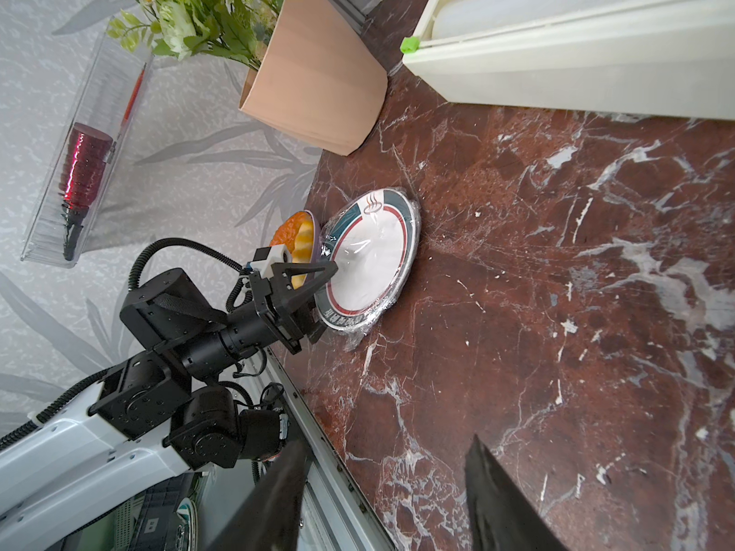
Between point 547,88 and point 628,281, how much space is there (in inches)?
5.62

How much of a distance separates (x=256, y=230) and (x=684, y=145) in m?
0.708

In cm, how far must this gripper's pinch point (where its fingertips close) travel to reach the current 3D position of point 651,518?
16.4

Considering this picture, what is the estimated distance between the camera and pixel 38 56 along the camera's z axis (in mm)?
522

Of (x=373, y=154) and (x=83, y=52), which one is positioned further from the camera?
(x=83, y=52)

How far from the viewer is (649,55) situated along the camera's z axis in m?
0.148

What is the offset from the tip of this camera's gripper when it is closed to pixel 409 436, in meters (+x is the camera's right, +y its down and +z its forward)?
(0.035, 0.090, 0.195)

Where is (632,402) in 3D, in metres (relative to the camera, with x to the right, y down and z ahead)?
(0.150, 0.067, 0.167)

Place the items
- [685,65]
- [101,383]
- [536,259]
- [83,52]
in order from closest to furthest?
[685,65], [536,259], [101,383], [83,52]

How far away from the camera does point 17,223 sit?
546 mm

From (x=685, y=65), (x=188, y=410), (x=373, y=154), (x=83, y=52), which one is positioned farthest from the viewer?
(x=83, y=52)

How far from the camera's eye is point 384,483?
301 millimetres

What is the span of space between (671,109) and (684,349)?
131 mm

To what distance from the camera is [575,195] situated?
0.725ft

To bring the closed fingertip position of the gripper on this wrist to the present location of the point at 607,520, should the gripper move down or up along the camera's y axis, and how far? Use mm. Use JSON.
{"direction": "down", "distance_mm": 75}

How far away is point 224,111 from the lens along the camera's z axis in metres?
0.656

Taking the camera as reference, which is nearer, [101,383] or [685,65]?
[685,65]

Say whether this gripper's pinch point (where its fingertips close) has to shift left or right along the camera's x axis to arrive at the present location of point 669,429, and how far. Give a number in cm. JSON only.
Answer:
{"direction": "right", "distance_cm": 15.2}

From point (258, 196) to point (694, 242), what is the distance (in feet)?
2.347

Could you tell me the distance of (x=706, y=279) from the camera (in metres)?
0.155

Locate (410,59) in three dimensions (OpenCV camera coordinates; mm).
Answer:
(45, -205, 315)

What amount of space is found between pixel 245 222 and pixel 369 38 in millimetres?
447

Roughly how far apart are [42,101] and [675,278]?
2.739 feet

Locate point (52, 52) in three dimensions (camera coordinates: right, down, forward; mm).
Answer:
(-507, -336, 527)

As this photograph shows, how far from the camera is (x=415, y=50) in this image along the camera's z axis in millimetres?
306

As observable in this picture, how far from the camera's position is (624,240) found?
0.621 feet
